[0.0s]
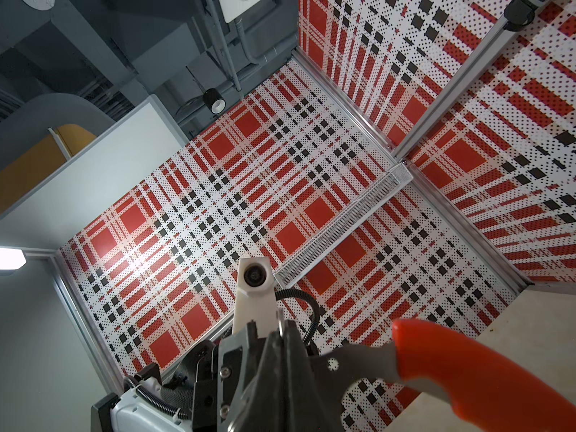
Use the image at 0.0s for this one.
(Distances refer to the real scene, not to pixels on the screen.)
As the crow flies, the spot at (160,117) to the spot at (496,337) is 1.15 m.
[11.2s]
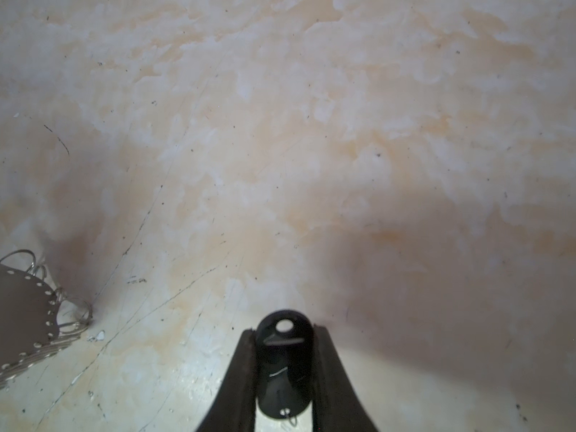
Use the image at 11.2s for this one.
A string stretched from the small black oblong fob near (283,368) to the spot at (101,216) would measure 0.19 m.
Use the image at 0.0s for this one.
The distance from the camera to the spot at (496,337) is 0.57 m.
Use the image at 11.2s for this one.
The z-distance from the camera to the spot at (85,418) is 0.17 m.
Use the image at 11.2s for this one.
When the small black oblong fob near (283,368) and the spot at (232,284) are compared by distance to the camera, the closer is the small black oblong fob near (283,368).
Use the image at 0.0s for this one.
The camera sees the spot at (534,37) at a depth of 0.35 m.
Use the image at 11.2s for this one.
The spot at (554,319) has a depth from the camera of 0.13 m.
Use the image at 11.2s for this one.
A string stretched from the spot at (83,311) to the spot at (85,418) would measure 0.07 m.
